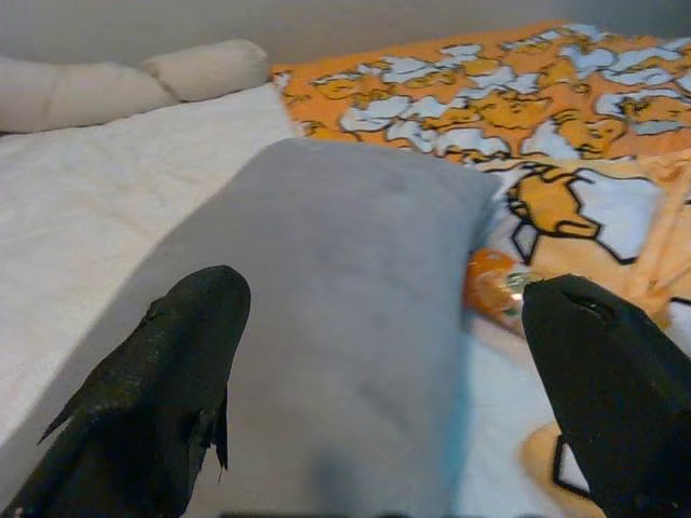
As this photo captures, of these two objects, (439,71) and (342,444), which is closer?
(342,444)

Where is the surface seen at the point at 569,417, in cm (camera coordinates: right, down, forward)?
(4.2, 2.9, 8.5)

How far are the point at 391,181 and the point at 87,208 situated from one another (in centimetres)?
54.2

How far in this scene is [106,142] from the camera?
901mm

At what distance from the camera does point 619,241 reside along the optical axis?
1.320 ft

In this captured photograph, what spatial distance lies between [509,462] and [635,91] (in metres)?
0.739

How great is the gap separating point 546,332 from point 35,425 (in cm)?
25.5

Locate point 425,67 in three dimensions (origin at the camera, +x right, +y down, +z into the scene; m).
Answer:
(0.183, -0.454, 1.032)

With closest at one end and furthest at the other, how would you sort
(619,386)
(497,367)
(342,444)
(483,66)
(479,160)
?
(619,386) < (342,444) < (497,367) < (479,160) < (483,66)

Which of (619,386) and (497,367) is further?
(497,367)

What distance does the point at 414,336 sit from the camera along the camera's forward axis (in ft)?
0.801

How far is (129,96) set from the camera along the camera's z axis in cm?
103.3

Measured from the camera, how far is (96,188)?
730 mm

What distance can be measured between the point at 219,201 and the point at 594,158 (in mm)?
506

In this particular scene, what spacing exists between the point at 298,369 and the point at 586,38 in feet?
3.939

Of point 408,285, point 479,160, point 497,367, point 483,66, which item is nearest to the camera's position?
point 408,285

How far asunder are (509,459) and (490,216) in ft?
0.774

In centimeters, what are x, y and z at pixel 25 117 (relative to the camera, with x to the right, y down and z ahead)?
(-71.1, -32.4, 98.6)

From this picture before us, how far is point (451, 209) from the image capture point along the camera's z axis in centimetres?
35.7

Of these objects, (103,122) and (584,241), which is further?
(103,122)

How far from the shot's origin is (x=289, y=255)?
26.0cm

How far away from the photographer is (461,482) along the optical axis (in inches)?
11.54

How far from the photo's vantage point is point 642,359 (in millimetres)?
68
